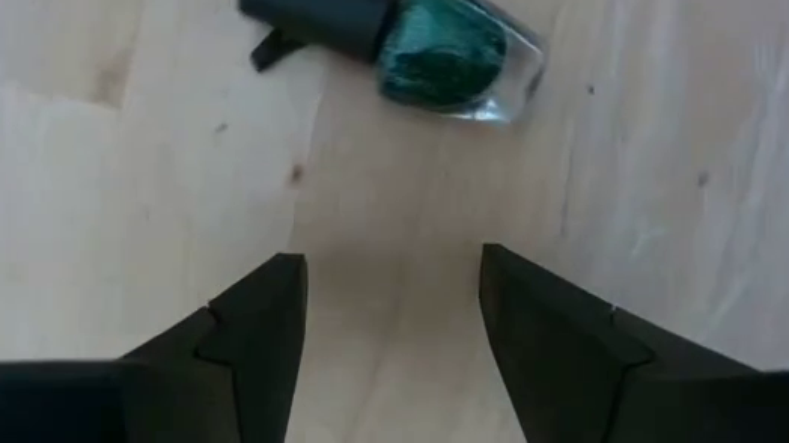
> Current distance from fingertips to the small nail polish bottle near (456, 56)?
Around 4.6cm to the small nail polish bottle near (456, 56).
